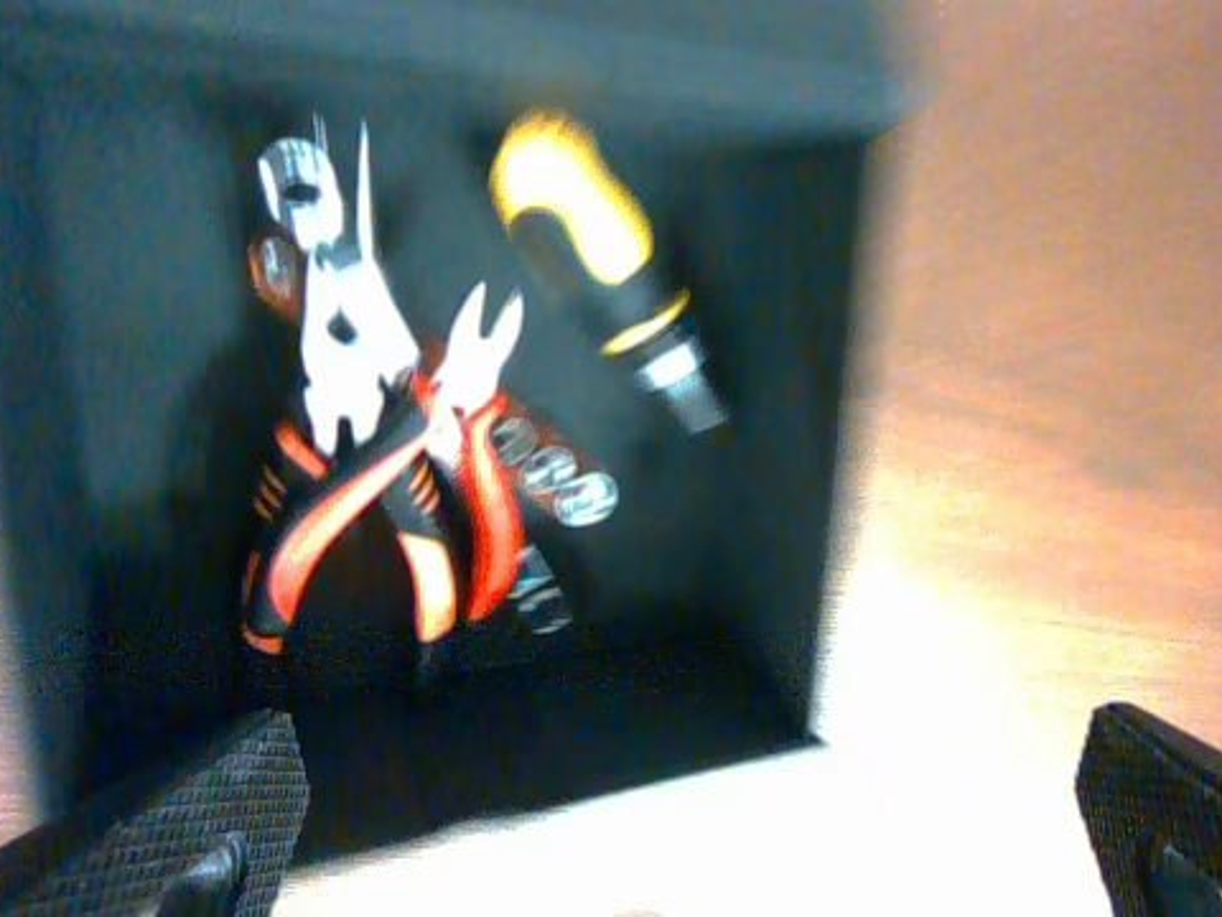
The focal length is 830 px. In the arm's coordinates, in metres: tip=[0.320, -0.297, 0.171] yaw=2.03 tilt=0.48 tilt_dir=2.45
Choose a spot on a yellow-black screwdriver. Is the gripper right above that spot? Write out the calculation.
Yellow-black screwdriver: pixel (568, 207)
Going straight down, the gripper lands at: (460, 451)
Offset right in the image ≈ 0.034 m
Offset up in the image ≈ 0.065 m
Image right, in the arm's axes = (cos(yaw), sin(yaw)) = (cos(2.03), sin(2.03)) = (-0.443, 0.896)
Image up, in the arm's axes = (-sin(yaw), cos(yaw)) = (-0.896, -0.443)
Move = offset right · image right + offset up · image up = 0.034 · (-0.443, 0.896) + 0.065 · (-0.896, -0.443) = (-0.073, 0.002) m
Target = tip + move = (0.320, -0.297) + (-0.073, 0.002) = (0.247, -0.295) m
Distance to move = √((-0.073)² + 0.002²) = 0.073 m
Lined up (within 0.02 m)? 0.073 ≥ 0.02, so no
